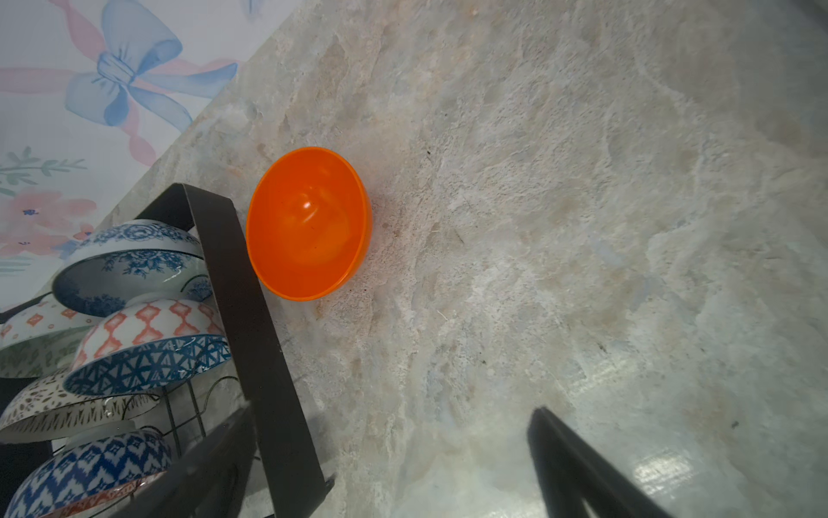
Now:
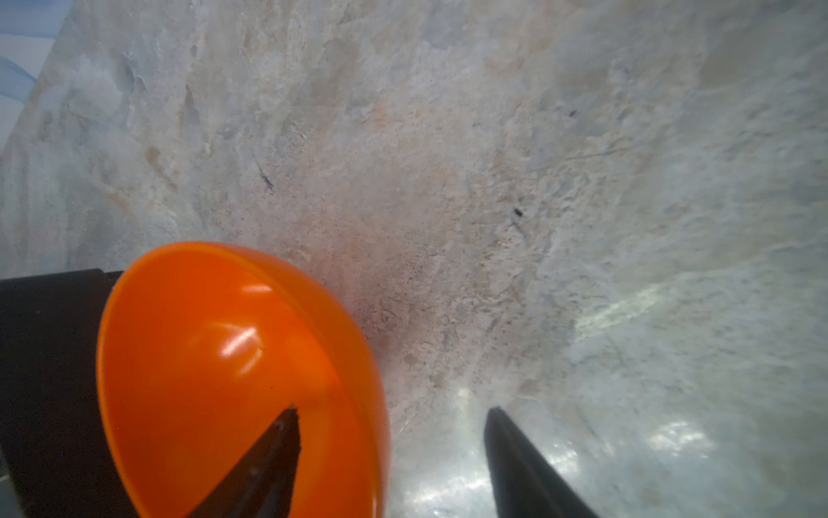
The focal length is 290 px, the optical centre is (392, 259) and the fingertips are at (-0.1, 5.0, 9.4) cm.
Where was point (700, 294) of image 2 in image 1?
[492, 174]
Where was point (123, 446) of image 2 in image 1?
[254, 252]
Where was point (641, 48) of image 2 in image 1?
[466, 92]
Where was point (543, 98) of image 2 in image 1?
[435, 110]
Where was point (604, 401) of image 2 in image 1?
[465, 225]
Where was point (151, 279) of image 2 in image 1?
[276, 174]
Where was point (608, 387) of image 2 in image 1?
[466, 218]
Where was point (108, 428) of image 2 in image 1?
[248, 243]
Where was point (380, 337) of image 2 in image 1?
[372, 216]
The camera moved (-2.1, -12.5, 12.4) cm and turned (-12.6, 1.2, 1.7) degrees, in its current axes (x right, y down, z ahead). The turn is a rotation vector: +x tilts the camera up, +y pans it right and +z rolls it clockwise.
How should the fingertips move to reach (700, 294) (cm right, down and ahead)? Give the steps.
Match in image 1: (492, 174)
Lens distortion: small
With the camera's turn undone = (492, 174) rotated by (12.6, -1.2, -1.7) degrees = (491, 96)
Parallax in x = 491 − 700 = -209 px
Pixels from centre = 491 − 392 = 99 px
Depth = (focal length × move right − pixels from centre × move ahead) ÷ parallax = (290 × (-2.1) − 99 × 12.4) ÷ (-209) = (-609 − 1227.6) ÷ (-209) = -1836.6 ÷ (-209) = 8.8 cm
Right of the camera = (x − centre x) × depth ÷ focal length = (700 − 392) × 8.8 ÷ 290 = 9.3 cm
Down from the camera = (y − centre y) × depth ÷ focal length = (294 − 259) × 8.8 ÷ 290 = 1.1 cm
From the fingertips = (right, down, depth) − fingertips = (9.3, 1.1, 8.8) − (-0.1, 5.0, 9.4) = (9.4, -3.9, -0.6) cm
Between the fingers? no
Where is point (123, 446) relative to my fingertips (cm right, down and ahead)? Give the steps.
Match in image 1: (254, 252)
Lens distortion: small
With the camera's turn undone = (254, 252) rotated by (12.6, -1.2, -1.7) degrees = (241, 191)
Parallax in y = 191 − 446 = -255 px
Pixels from centre = 191 − 259 = -68 px
Depth = (focal length × move down − pixels from centre × move ahead) ÷ parallax = (290 × (-12.5) − (-68) × 12.4) ÷ (-255) = (-3625 − (-843.2)) ÷ (-255) = -2781.8 ÷ (-255) = 10.9 cm
Right of the camera ≈ -10.1 cm
Down from the camera ≈ 6.6 cm
From the fingertips = (right, down, depth) − fingertips = (-10.1, 6.6, 10.9) − (-0.1, 5.0, 9.4) = (-10.0, 1.6, 1.5) cm
Between the fingers? no
